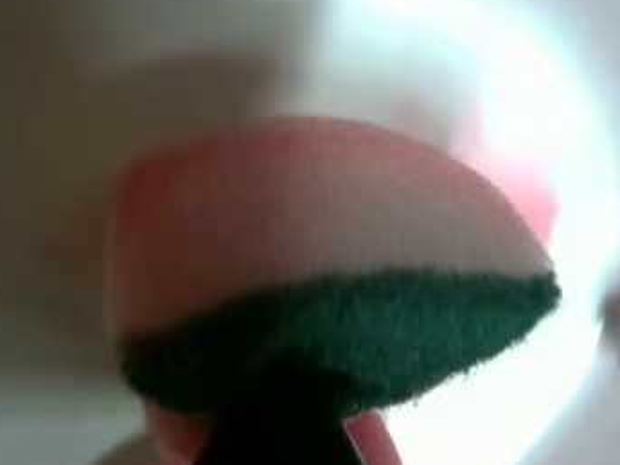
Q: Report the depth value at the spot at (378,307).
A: 3.6 inches
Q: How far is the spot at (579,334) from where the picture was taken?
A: 5.1 inches
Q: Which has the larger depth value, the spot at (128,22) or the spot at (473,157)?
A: the spot at (473,157)
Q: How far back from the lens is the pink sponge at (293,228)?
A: 3.4 inches
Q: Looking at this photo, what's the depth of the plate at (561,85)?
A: 3.9 inches
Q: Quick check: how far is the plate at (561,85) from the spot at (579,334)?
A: 2.3 inches
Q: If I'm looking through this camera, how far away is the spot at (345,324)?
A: 3.5 inches
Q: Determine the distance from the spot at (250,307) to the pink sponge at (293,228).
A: 0.5 inches
